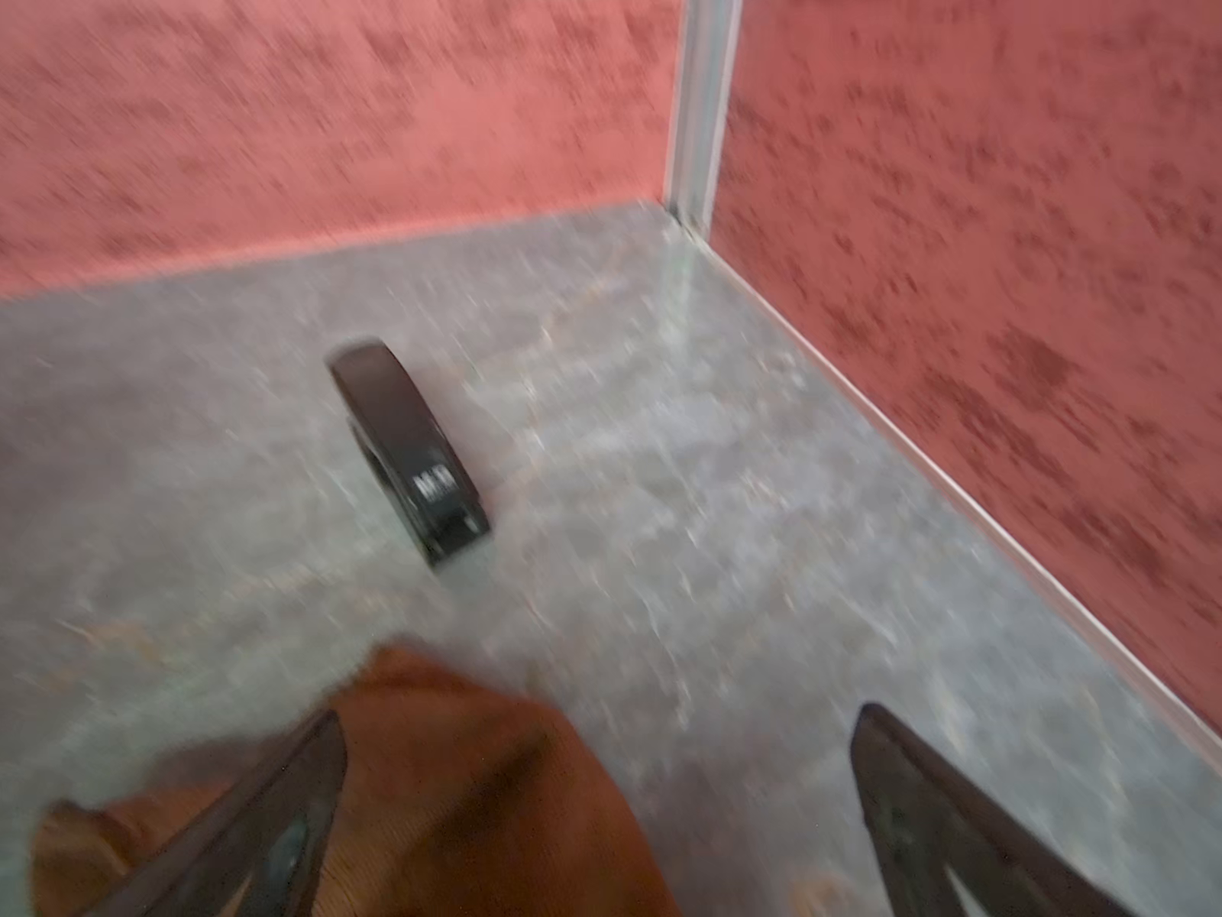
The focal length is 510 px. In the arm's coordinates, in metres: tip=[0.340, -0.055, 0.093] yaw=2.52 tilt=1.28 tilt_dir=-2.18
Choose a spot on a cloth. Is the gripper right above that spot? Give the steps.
Cloth: at (484, 819)
Going straight down, the gripper lands at: (598, 849)
Gap right in the image ~ -0.033 m
Gap up in the image ~ 0.007 m
Image right, in the arm's axes = (cos(yaw), sin(yaw)) = (cos(2.52), sin(2.52)) = (-0.813, 0.582)
Image up, in the arm's axes = (-sin(yaw), cos(yaw)) = (-0.582, -0.813)
Move = gap right * image right + gap up * image up = -0.033 * (-0.813, 0.582) + 0.007 * (-0.582, -0.813) = (0.023, -0.025) m
Goal = tip + move = (0.340, -0.055) + (0.023, -0.025) = (0.363, -0.080) m
Length of the move = sqrt(0.023**2 + (-0.025)**2) = 0.034 m
Lined up (within 0.02 m)? 0.034 >= 0.02, so no
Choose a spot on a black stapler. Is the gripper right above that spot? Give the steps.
Black stapler: at (412, 460)
Going straight down, the gripper lands at: (598, 849)
Gap right in the image ~ -0.075 m
Gap up in the image ~ 0.116 m
Image right, in the arm's axes = (cos(yaw), sin(yaw)) = (cos(2.52), sin(2.52)) = (-0.813, 0.582)
Image up, in the arm's axes = (-sin(yaw), cos(yaw)) = (-0.582, -0.813)
Move = gap right * image right + gap up * image up = -0.075 * (-0.813, 0.582) + 0.116 * (-0.582, -0.813) = (-0.007, -0.138) m
Goal = tip + move = (0.340, -0.055) + (-0.007, -0.138) = (0.333, -0.193) m
Length of the move = sqrt((-0.007)**2 + (-0.138)**2) = 0.138 m
Lined up (within 0.02 m)? 0.138 >= 0.02, so no
